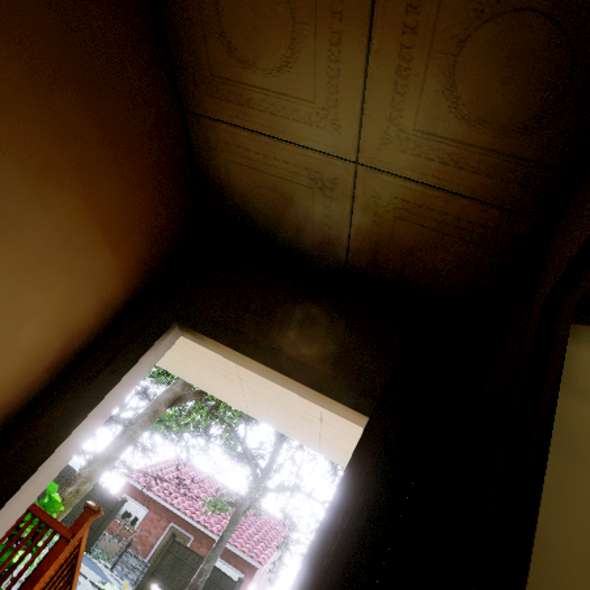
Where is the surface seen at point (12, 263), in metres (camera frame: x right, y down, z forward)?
(-1.13, -0.13, 1.75)

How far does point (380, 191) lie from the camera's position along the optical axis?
193 centimetres

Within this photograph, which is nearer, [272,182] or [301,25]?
[301,25]

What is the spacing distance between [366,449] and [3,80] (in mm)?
1665

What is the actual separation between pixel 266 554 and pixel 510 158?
28.1 m

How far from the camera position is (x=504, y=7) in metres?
1.22

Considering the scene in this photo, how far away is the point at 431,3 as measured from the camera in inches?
51.8

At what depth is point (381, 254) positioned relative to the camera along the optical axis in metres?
2.21

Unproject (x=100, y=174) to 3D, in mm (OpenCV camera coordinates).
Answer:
(-876, -546, 1937)

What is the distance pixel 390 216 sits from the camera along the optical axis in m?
2.00

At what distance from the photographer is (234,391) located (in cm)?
498

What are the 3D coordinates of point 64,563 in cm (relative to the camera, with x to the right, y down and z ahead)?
(-192, 225, 365)

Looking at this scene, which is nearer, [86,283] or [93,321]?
[86,283]

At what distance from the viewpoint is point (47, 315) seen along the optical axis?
1993 mm

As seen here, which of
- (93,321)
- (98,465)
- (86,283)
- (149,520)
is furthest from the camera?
(149,520)

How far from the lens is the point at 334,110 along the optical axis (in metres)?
1.76

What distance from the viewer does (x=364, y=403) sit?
2097mm

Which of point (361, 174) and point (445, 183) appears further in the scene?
point (361, 174)

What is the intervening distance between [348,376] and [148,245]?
133cm

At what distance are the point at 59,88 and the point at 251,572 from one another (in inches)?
1098

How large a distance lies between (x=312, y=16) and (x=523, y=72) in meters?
0.78

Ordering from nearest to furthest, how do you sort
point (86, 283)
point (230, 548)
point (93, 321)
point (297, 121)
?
1. point (297, 121)
2. point (86, 283)
3. point (93, 321)
4. point (230, 548)

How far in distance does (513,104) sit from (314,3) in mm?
798
